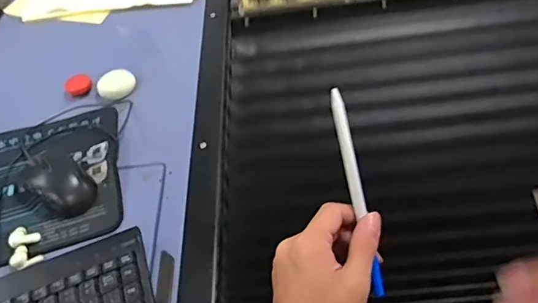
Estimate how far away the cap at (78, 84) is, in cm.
71.4
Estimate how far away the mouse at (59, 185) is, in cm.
54.2
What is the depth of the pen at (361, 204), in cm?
38.0
